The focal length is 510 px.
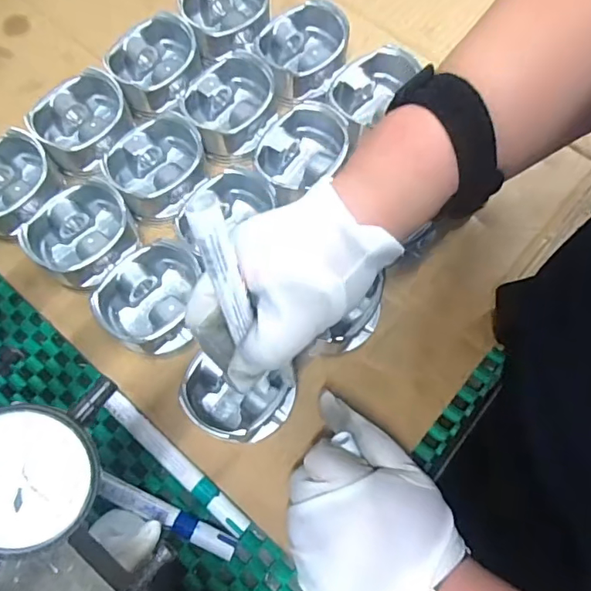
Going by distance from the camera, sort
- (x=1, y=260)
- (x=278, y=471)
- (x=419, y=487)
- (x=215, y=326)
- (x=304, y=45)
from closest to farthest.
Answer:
(x=215, y=326), (x=419, y=487), (x=278, y=471), (x=1, y=260), (x=304, y=45)

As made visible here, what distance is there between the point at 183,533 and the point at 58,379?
0.492 feet

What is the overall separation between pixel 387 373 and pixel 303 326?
5.87 inches

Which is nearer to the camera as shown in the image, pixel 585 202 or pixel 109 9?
pixel 585 202

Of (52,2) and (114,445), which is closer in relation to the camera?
(114,445)

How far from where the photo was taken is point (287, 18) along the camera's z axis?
42.1 cm

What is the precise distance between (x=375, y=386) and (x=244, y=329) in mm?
147

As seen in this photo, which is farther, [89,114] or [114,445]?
[89,114]

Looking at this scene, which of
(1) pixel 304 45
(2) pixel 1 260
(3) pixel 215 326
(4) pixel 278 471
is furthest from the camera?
(1) pixel 304 45

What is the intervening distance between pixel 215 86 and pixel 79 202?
14.3 centimetres

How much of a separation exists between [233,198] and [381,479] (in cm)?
23.3

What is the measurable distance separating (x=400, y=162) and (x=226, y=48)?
0.272 meters

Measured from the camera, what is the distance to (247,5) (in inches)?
18.38

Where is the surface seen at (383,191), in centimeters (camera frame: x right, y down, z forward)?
(4.2, -5.0, 24.6)

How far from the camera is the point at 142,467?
0.356 metres

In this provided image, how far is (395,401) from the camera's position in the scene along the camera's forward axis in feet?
1.187

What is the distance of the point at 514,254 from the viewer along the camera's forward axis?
0.405 meters

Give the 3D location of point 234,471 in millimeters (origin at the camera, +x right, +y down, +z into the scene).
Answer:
(-42, 120, 342)

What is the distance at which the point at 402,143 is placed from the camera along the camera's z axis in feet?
0.799

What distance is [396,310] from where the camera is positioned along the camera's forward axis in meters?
0.394

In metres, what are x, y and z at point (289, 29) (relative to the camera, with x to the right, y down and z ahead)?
(-0.005, -0.219, 0.424)

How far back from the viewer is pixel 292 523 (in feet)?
1.000

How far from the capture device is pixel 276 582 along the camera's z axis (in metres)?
0.334
